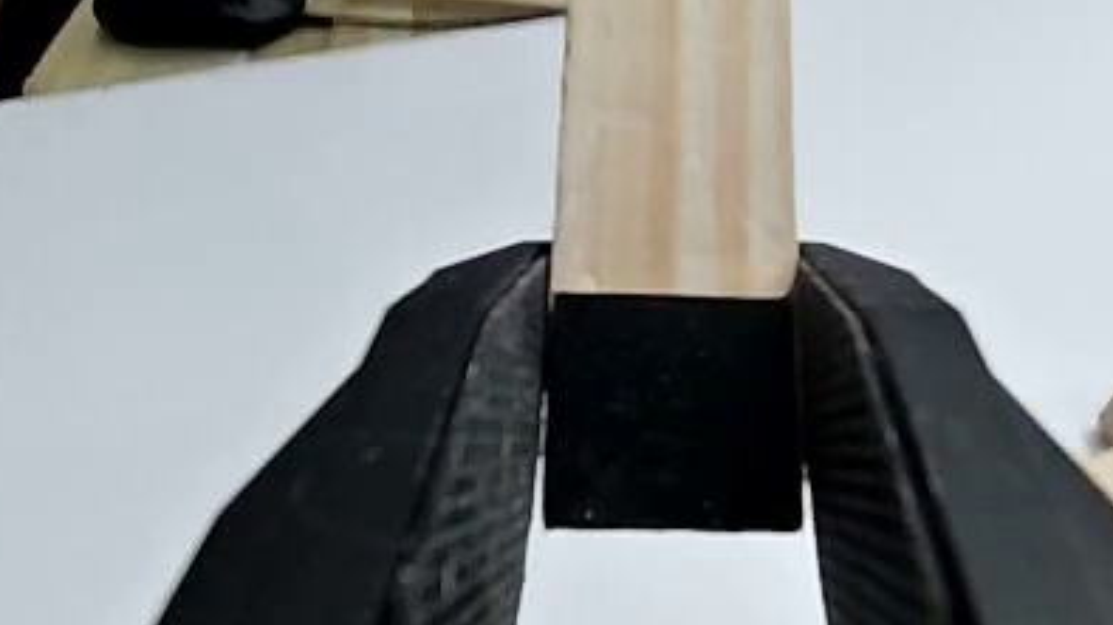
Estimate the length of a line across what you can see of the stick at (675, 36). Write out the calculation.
Real size: about 2.8 cm
Opposite edges: (566, 36), (789, 36)
Size in the image = 789 - 566 = 223 px
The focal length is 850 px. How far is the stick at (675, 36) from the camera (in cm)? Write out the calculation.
Distance from the camera = focal length * real size / size in the image = 850 * 2.8 / 223 = 10.7 cm
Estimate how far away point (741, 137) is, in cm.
10.3
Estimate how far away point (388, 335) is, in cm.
7.4
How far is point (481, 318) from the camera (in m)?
0.077
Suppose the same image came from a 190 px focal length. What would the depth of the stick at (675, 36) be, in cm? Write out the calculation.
Distance from the camera = focal length * real size / size in the image = 190 * 2.8 / 223 = 2.4 cm
